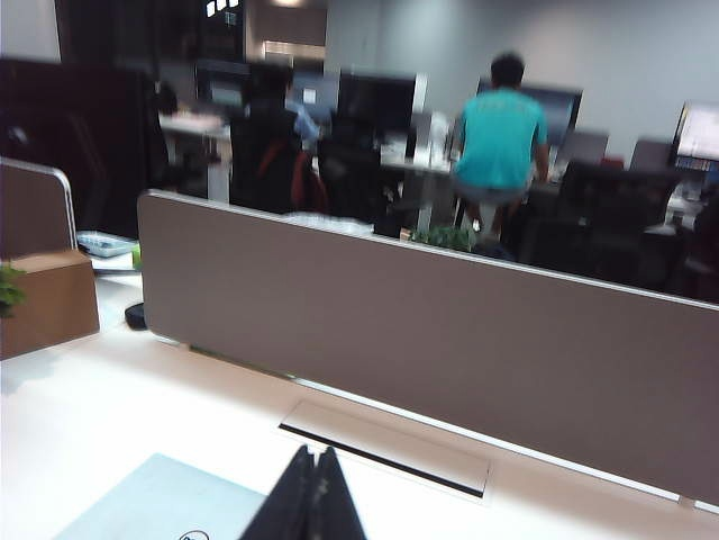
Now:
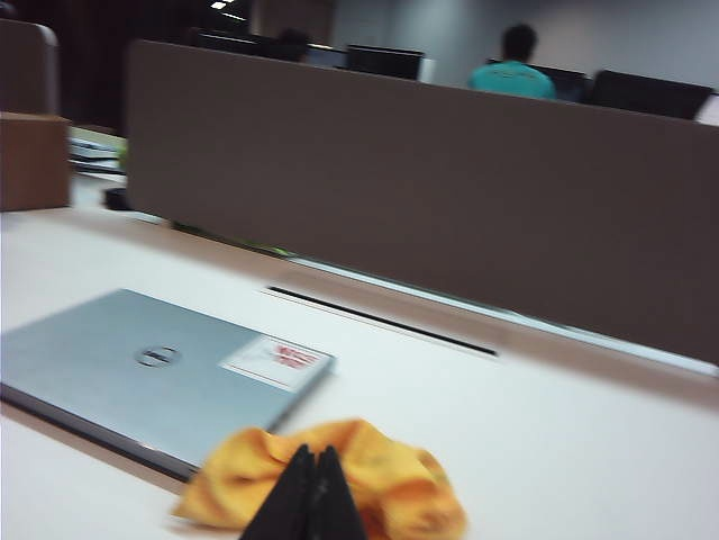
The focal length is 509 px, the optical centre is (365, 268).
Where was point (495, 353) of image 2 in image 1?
[482, 495]
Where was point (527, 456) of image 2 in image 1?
out of view
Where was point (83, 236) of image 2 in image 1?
[112, 374]
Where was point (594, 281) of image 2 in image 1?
[567, 420]
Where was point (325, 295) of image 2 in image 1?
[329, 430]
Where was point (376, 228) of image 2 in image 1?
[373, 363]
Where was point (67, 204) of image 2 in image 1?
[96, 330]
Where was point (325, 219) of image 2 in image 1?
[326, 353]
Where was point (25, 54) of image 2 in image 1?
[47, 200]
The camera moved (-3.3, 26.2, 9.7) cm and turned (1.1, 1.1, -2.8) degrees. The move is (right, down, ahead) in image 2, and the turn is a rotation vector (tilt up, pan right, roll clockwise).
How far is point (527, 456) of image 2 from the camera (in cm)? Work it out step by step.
In image 1: out of view, so can't triangulate
Estimated depth ≈ 51.6 cm
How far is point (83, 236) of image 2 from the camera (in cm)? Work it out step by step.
In image 1: (112, 374)
Lens distortion: small
Corrected for the turn = (112, 374) rotated by (-1.1, -1.1, 2.8) degrees = (93, 372)
Disparity in y = 372 - 236 = 136 px
Pixels from centre = 372 - 268 = 104 px
Depth = (focal length * move down - pixels from centre * move ahead) / disparity = (509 * 26.2 - 104 * 9.7) / 136 = (13335.8 - 1008.8) / 136 = 12327 / 136 = 90.6 cm
